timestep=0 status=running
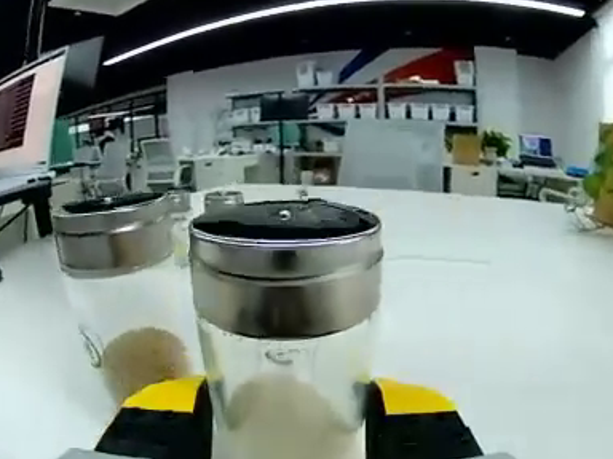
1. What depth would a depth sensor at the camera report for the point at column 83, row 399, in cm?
15.7
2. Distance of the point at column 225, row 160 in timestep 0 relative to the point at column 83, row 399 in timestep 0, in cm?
350.9
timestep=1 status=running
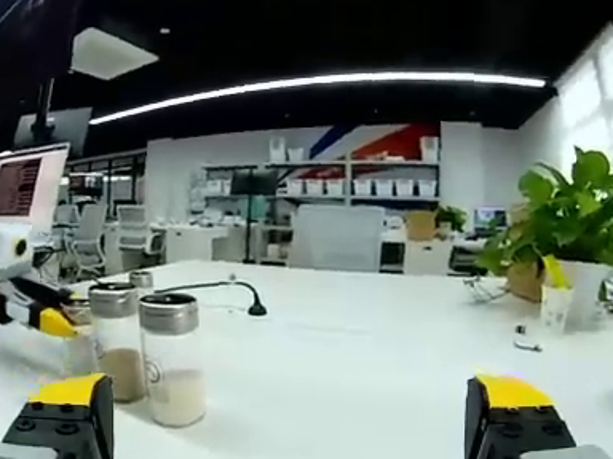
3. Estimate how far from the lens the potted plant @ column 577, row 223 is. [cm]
49.6
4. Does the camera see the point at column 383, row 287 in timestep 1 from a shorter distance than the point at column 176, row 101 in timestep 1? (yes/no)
Yes
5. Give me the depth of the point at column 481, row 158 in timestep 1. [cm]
476.4
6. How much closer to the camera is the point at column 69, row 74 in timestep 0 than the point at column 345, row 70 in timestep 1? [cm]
228.4
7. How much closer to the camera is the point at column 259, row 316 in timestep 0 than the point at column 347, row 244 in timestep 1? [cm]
150.0
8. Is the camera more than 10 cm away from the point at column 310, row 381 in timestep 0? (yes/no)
No
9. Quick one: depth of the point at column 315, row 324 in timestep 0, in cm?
7.5
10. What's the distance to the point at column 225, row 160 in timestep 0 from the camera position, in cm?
348.4
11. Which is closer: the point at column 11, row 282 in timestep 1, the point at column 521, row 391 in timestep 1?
point at column 521, row 391 in timestep 1
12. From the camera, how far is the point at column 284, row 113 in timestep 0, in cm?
380.5
